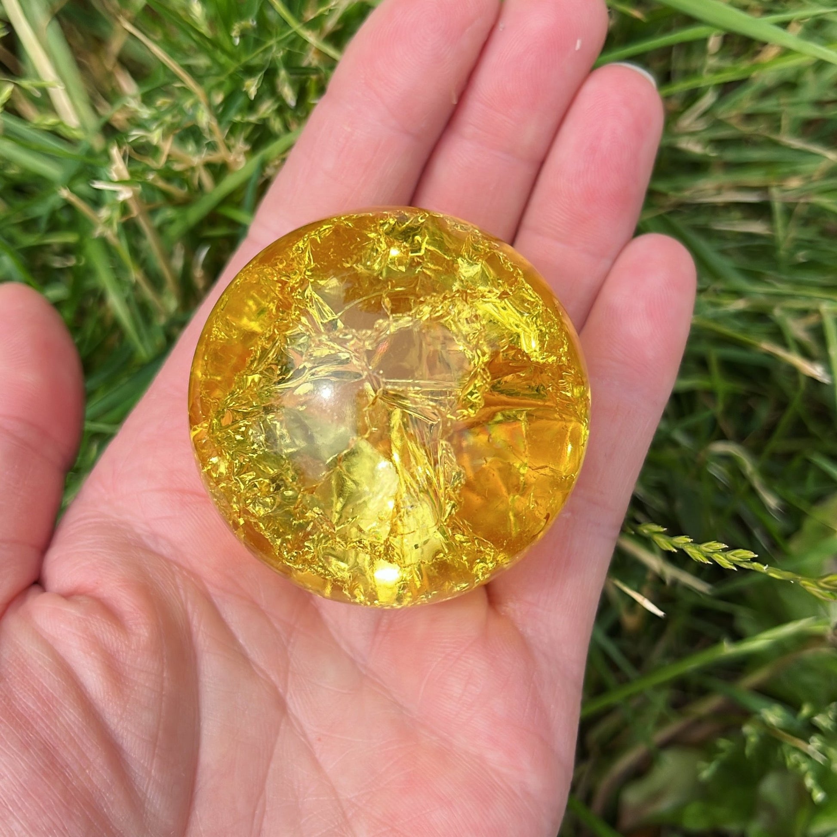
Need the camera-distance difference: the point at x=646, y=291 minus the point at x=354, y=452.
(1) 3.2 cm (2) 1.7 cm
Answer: 1
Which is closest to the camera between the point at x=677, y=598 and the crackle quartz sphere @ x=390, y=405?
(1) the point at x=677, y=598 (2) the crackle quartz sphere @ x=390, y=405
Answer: 2
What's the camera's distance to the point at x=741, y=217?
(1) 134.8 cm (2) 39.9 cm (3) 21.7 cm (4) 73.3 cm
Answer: 3
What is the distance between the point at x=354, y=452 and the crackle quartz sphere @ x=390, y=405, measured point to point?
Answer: 0.8 cm
